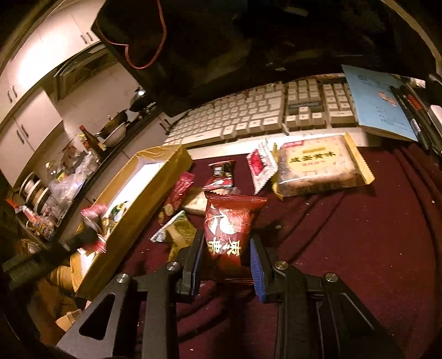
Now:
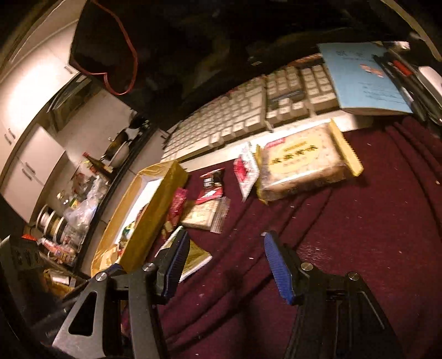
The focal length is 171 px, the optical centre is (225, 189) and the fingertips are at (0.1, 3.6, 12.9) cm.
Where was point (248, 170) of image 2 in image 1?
[265, 165]
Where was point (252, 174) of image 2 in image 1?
[269, 169]
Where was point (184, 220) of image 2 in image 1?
[188, 205]
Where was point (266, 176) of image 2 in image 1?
[285, 172]
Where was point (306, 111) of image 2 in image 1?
[323, 122]
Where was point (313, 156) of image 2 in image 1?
[331, 161]
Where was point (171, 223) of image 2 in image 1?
[172, 206]
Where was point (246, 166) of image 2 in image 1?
[264, 160]
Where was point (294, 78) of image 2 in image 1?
[315, 90]
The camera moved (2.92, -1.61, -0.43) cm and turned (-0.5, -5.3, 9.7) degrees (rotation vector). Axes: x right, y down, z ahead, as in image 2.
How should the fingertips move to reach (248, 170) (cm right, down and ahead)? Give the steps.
Same point in image 1: (265, 165)
Lens distortion: small
With the camera's turn undone = (265, 165) rotated by (0.5, 5.3, -9.7) degrees = (277, 155)
Disparity in x = 277 - 248 = 29 px
Pixels from centre = 277 - 225 = 52 px
Depth = (focal length · move right - pixels from centre · move ahead) / disparity = (171 · 2.92 - 52 · (-0.43)) / 29 = (499.32 - (-22.36)) / 29 = 521.68 / 29 = 18.0 cm
Right of the camera = (x - centre x) · depth / focal length = (248 - 225) · 18.0 / 171 = 2.4 cm
Down from the camera = (y - centre y) · depth / focal length = (170 - 189) · 18.0 / 171 = -2.0 cm
From the fingertips = (right, down, depth) - fingertips = (2.4, -2.0, 18.0) - (0.1, 3.6, 12.9) = (2.3, -5.6, 5.1) cm
Would closing now pinch that exact spot? no
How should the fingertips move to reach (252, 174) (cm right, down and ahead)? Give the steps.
Same point in image 1: (269, 169)
Lens distortion: small
With the camera's turn undone = (269, 169) rotated by (0.5, 5.3, -9.7) degrees = (282, 158)
Disparity in x = 282 - 252 = 30 px
Pixels from centre = 282 - 225 = 57 px
Depth = (focal length · move right - pixels from centre · move ahead) / disparity = (171 · 2.92 - 57 · (-0.43)) / 30 = (499.32 - (-24.51)) / 30 = 523.83 / 30 = 17.5 cm
Right of the camera = (x - centre x) · depth / focal length = (252 - 225) · 17.5 / 171 = 2.8 cm
Down from the camera = (y - centre y) · depth / focal length = (174 - 189) · 17.5 / 171 = -1.5 cm
From the fingertips = (right, down, depth) - fingertips = (2.8, -1.5, 17.5) - (0.1, 3.6, 12.9) = (2.7, -5.1, 4.6) cm
Would closing now pinch that exact spot? no
